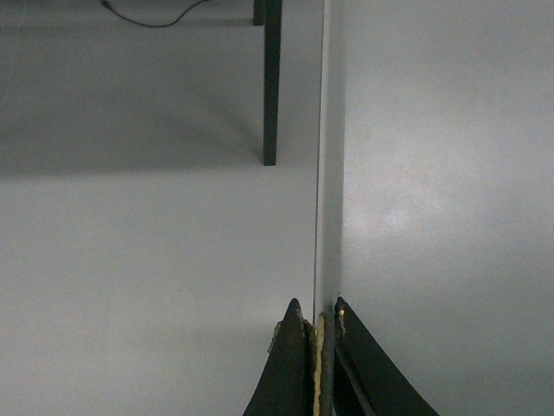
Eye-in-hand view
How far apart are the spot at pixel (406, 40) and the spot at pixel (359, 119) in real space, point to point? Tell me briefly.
Close to 0.033 meters.

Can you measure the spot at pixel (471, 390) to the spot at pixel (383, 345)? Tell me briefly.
About 0.024 meters.

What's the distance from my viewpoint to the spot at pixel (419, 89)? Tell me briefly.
Depth: 0.126 meters.

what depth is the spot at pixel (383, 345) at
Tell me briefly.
Looks like 0.103 meters.

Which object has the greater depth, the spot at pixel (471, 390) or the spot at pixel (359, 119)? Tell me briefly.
The spot at pixel (359, 119), by depth.

